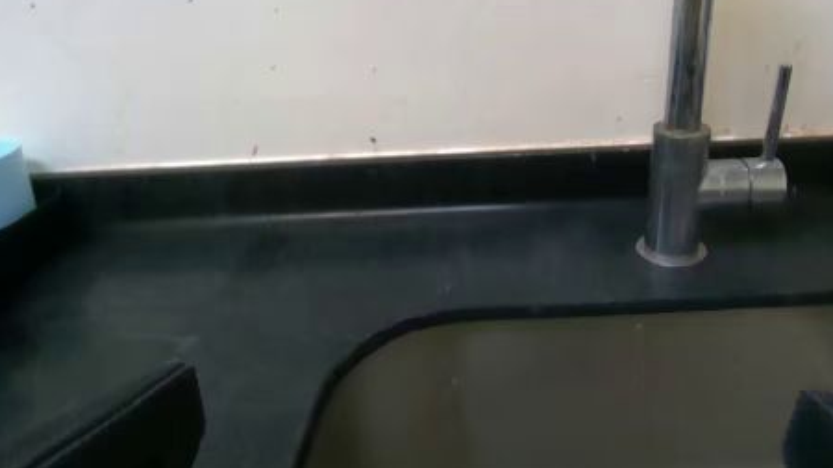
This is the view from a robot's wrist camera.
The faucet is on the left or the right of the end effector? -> Right.
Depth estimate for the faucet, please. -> About 39.2 centimetres from the camera.
